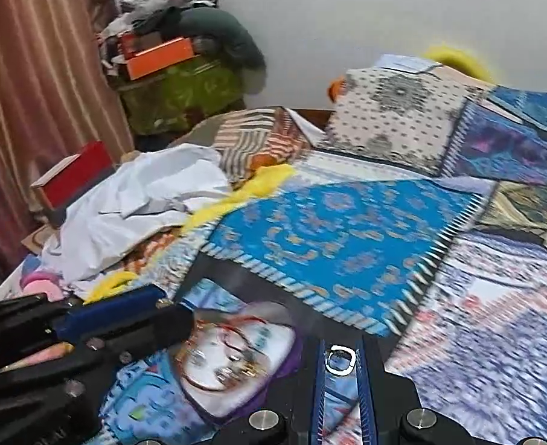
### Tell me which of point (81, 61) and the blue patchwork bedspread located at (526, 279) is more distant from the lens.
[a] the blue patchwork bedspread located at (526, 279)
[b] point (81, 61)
b

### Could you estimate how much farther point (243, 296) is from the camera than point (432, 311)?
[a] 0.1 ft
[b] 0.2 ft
b

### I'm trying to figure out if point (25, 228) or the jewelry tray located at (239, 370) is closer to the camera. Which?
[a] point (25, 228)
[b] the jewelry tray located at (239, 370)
b

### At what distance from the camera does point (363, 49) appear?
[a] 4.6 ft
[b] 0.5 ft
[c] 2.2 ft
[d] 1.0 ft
a

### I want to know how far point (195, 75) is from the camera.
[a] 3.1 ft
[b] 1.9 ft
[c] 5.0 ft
c

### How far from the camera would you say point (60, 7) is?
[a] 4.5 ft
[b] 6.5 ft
a

